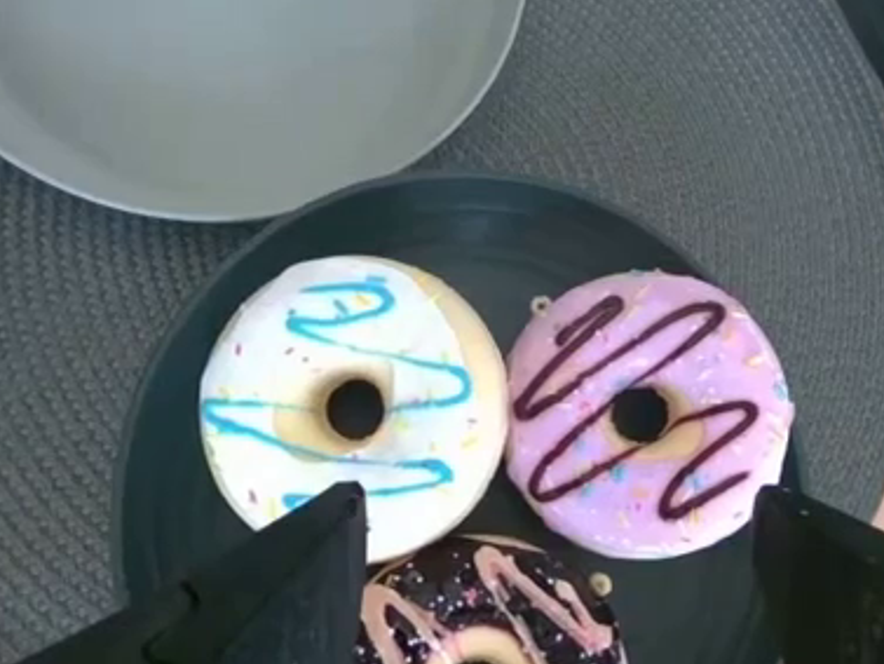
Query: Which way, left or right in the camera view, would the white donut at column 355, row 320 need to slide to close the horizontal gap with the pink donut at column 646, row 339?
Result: right
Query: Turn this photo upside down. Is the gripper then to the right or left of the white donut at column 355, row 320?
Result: left
